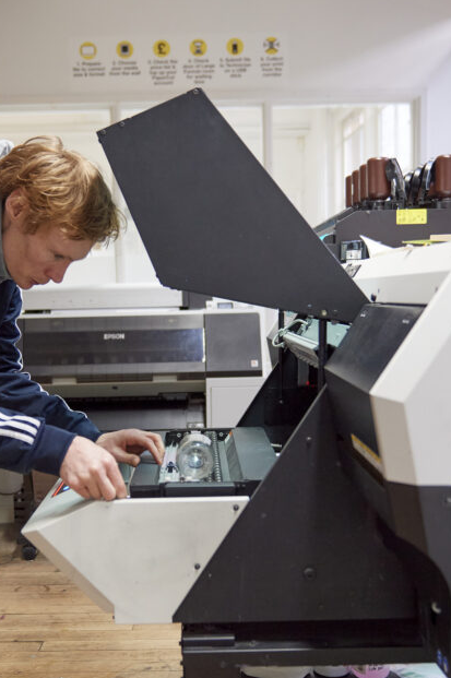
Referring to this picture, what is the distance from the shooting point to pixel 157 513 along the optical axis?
1258 mm

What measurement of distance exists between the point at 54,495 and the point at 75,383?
1.99 m

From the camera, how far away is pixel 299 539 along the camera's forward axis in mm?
1263

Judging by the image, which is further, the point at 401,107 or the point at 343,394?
the point at 401,107

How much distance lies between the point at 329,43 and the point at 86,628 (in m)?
3.36

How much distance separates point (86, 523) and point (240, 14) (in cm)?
379

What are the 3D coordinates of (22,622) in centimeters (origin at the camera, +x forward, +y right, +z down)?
(264, -71, 99)

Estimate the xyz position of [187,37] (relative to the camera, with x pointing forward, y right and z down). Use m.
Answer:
(4.42, -0.21, -1.63)

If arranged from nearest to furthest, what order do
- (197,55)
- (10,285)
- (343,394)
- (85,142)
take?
(343,394)
(10,285)
(197,55)
(85,142)

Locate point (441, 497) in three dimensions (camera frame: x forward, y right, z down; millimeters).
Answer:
(1021, 280, 206)

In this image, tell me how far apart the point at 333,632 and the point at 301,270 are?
2.04 ft

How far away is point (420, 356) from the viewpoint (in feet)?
3.28

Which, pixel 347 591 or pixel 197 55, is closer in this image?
pixel 347 591

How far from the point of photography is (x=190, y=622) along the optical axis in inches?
50.9

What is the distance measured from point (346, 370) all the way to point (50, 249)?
57 centimetres

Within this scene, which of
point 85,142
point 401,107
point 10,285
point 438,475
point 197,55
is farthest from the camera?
point 85,142

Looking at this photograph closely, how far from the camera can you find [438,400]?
1.00 metres

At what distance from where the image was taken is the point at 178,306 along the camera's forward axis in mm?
3558

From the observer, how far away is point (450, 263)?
1.09 m

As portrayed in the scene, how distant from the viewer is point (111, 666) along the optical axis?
7.51 ft

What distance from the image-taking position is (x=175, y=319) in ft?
11.2

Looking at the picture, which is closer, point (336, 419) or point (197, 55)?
point (336, 419)

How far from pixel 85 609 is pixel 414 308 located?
2076 millimetres
